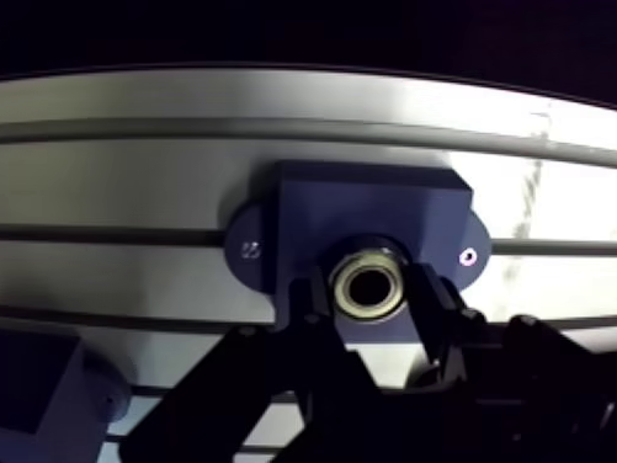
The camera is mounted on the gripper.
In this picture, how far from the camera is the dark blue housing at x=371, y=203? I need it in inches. About 6.9in.
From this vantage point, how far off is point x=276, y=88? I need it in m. About 0.177m.
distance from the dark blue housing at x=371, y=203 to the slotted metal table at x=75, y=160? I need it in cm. About 12.5cm.
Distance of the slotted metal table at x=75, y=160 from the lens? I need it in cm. About 18.5cm.
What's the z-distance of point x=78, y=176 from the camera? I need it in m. About 0.188m.
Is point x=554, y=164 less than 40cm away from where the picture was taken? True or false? True.
